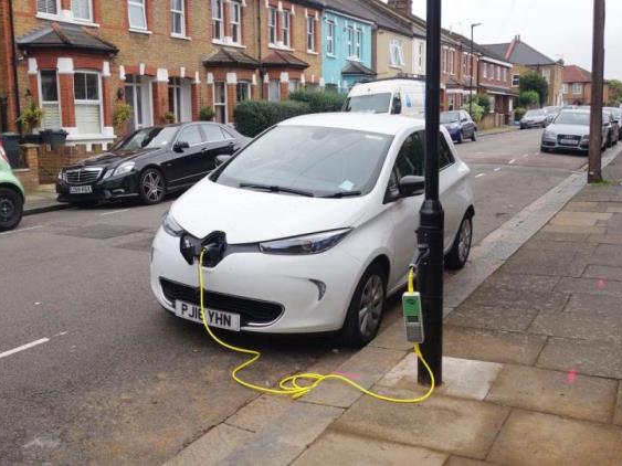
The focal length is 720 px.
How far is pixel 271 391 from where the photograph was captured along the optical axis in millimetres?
4815

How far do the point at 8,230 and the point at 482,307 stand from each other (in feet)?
27.2

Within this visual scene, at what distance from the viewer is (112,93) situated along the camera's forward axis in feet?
73.2

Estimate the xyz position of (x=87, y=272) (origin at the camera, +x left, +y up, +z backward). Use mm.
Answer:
(2507, -441, -8190)

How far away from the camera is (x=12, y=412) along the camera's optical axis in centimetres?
449

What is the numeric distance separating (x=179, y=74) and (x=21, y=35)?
6.89 m

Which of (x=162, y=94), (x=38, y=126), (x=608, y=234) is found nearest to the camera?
(x=608, y=234)

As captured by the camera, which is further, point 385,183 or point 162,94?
point 162,94

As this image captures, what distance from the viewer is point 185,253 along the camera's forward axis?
214 inches

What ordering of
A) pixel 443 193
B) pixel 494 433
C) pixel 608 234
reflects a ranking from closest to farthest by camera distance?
pixel 494 433, pixel 443 193, pixel 608 234

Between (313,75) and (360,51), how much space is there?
7515 mm

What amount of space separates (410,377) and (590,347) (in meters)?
1.53

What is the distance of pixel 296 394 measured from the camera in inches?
186

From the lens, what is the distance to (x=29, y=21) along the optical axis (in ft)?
64.8

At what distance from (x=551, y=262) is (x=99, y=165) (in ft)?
30.2

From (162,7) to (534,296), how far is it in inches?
829

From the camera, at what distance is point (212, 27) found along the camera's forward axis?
2773 cm

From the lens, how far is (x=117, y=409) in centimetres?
456

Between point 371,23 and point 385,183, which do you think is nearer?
point 385,183

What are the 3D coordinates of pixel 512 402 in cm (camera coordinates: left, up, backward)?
(-121, -102, -435)

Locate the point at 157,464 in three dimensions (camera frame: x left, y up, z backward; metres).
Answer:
(0.82, -1.24, -3.88)

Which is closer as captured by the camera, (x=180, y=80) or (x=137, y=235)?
(x=137, y=235)

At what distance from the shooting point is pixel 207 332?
5974mm
